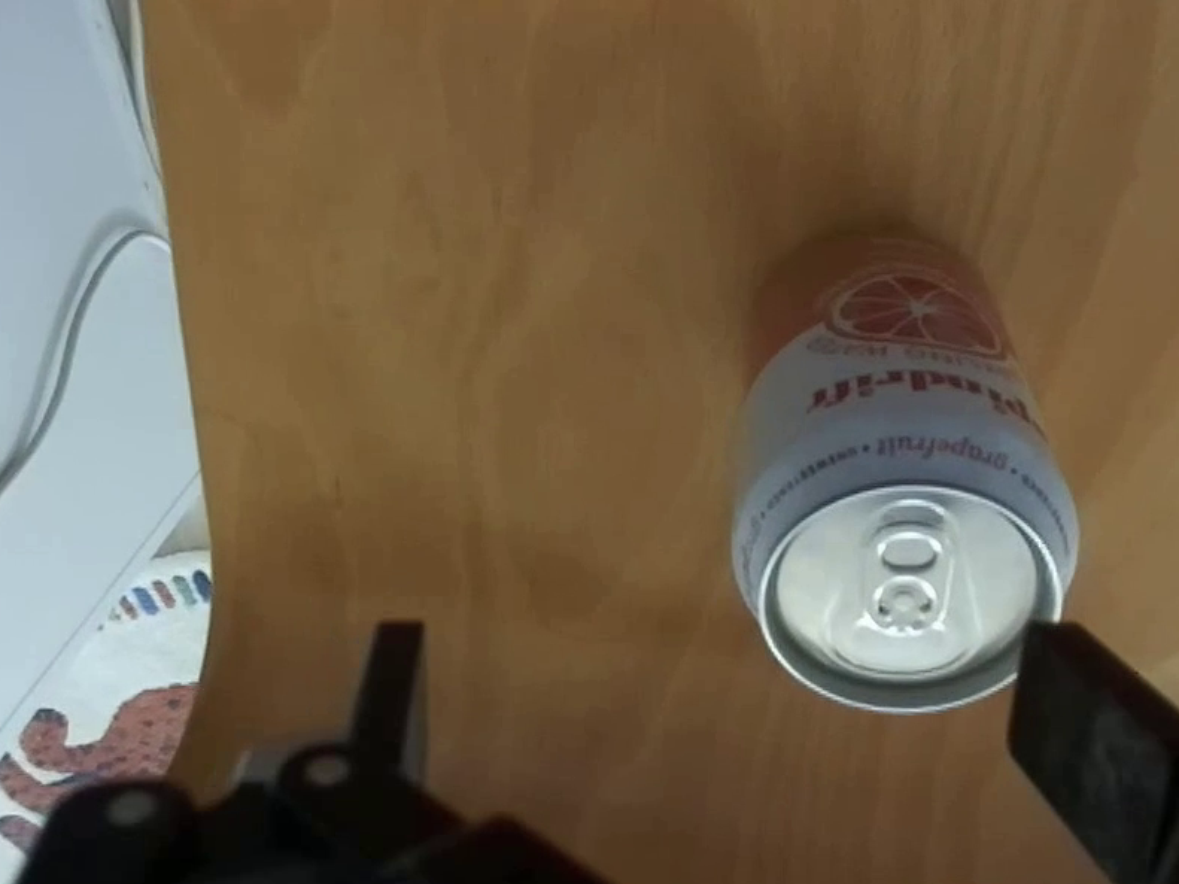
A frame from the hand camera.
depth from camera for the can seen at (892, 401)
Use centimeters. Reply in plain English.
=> It's 21.8 centimetres away.
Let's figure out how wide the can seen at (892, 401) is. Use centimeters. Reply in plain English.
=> Maybe 6.5 centimetres.
